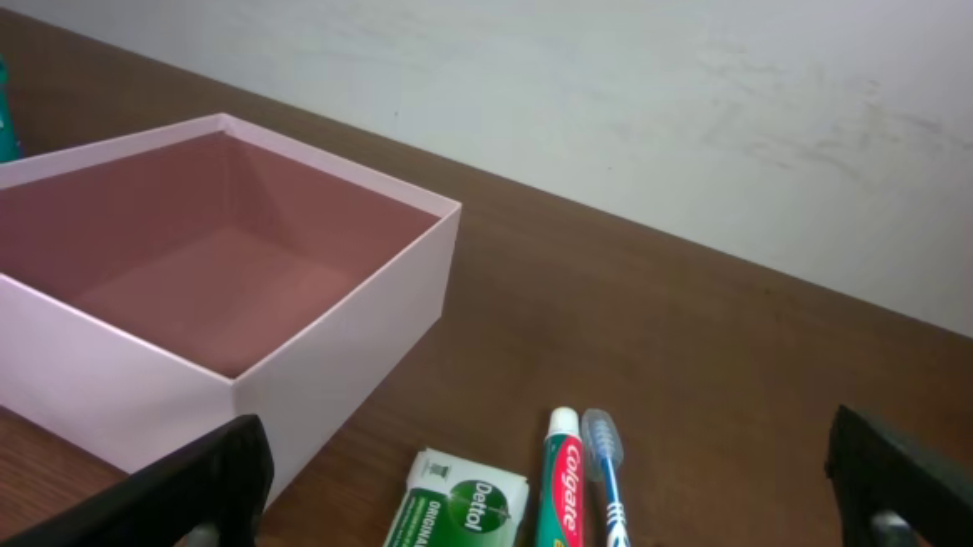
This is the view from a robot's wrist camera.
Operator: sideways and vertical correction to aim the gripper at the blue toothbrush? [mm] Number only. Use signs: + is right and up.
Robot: (40, -153)
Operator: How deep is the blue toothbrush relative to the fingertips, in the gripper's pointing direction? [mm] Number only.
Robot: 155
